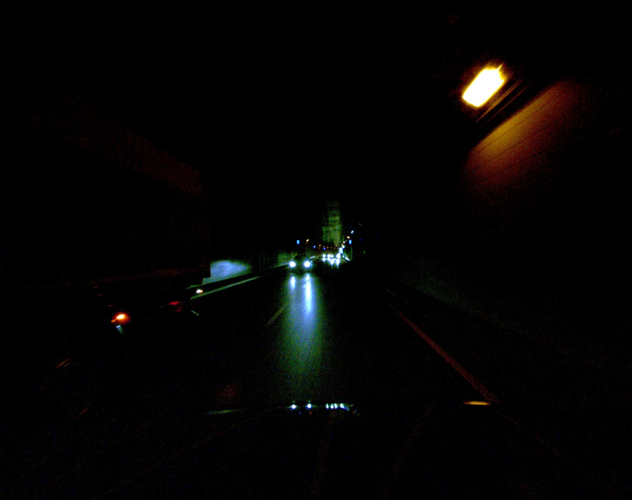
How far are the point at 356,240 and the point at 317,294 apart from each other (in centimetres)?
2715

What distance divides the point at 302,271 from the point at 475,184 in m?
21.7

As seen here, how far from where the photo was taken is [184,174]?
168 inches

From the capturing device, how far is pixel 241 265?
19065 mm

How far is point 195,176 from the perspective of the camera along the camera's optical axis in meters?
4.65

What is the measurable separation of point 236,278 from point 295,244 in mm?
25234

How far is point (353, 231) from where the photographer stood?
37.6 meters

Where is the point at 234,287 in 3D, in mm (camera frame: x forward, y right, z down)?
(14737, -4065, 1884)

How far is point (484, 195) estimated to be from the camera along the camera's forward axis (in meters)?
5.16

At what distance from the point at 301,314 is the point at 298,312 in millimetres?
252

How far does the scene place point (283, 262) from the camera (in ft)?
111

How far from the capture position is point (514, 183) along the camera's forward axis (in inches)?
167

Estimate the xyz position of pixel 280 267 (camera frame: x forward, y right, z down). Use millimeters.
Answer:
(30945, -3764, 1843)

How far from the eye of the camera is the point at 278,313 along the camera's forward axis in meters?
8.12

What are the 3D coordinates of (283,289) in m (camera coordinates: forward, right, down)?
(13.60, -1.51, 1.85)

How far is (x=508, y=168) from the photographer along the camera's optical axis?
4.45m
